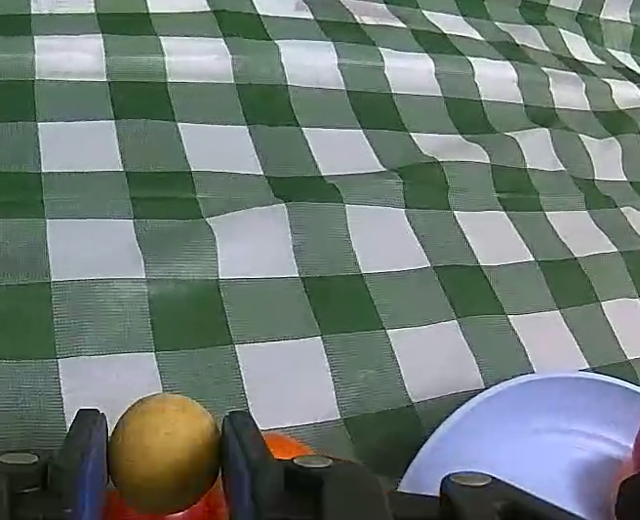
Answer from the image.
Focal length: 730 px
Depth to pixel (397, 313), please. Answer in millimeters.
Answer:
285 millimeters.
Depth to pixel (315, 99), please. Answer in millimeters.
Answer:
358 millimeters.
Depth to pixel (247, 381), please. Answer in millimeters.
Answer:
246 millimeters.
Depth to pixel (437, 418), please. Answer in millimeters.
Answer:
261 millimeters.
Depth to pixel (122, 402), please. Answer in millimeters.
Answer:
224 millimeters.
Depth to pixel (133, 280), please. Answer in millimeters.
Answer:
249 millimeters.
